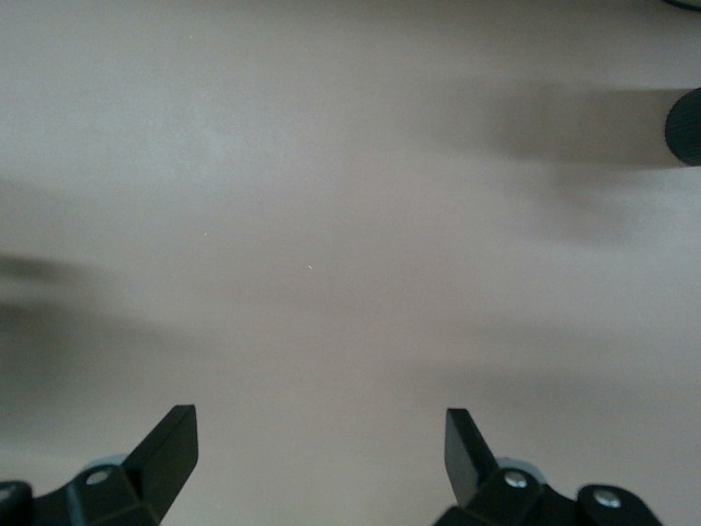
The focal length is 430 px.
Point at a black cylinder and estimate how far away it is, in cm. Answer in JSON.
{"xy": [682, 126], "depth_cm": 50.1}
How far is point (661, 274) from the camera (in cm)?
55.6
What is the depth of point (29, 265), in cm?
59.5
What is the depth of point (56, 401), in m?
0.62
